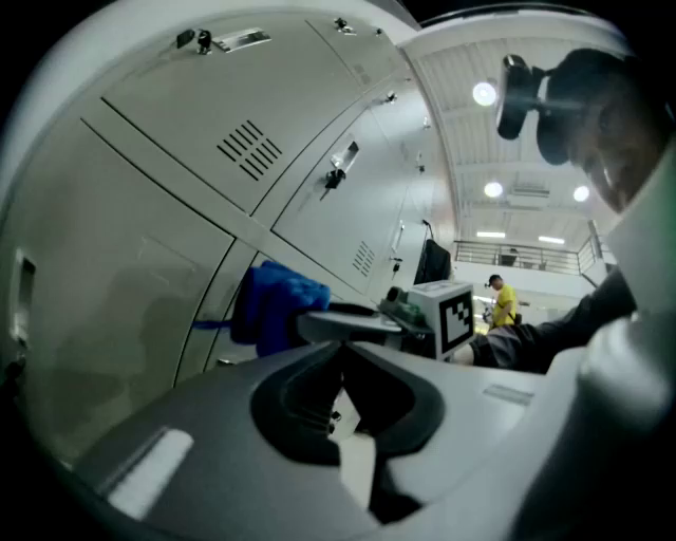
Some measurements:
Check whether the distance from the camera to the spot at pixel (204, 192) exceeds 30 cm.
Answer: No
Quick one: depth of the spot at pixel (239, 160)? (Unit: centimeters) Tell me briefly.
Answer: Somewhere near 15.0 cm.
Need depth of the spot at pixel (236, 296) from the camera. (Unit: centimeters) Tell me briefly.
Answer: Maybe 17.1 cm.
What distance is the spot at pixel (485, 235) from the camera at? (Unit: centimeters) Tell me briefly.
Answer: About 370.0 cm.
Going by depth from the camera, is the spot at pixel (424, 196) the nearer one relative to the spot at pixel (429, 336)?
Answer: No
